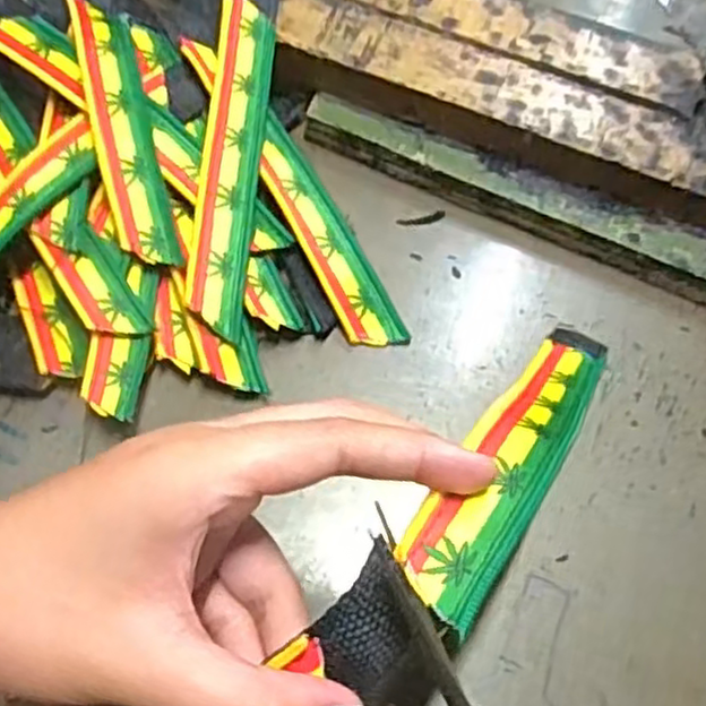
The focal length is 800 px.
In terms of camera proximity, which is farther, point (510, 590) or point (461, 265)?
point (461, 265)

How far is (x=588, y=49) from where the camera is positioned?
0.425m

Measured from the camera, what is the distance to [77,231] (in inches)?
14.69

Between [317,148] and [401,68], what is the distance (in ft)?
0.195

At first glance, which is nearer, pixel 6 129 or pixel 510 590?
pixel 510 590

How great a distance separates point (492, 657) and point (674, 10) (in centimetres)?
33.0

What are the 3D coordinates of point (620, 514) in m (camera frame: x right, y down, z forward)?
(0.123, 0.075, 0.360)

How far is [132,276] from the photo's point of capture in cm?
37.6

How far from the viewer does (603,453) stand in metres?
0.372

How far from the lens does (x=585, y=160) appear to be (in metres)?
0.405

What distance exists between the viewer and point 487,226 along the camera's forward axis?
427 millimetres

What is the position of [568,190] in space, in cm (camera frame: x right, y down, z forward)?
(10.8, -7.8, 42.2)

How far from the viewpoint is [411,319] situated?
1.318 feet

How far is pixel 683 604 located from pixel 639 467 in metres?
0.065

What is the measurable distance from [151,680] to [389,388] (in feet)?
0.771

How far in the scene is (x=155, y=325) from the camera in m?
0.371

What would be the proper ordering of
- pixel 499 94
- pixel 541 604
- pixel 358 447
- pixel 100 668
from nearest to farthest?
1. pixel 100 668
2. pixel 358 447
3. pixel 541 604
4. pixel 499 94

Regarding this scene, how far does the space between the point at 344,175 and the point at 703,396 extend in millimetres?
213

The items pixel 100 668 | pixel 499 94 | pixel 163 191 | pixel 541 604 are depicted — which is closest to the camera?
pixel 100 668

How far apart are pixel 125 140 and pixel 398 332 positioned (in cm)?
15.1

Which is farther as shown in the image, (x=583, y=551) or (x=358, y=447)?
(x=583, y=551)

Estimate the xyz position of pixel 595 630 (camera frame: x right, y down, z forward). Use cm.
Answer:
(10.6, 12.2, 33.4)

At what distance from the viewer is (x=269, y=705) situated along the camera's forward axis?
175mm
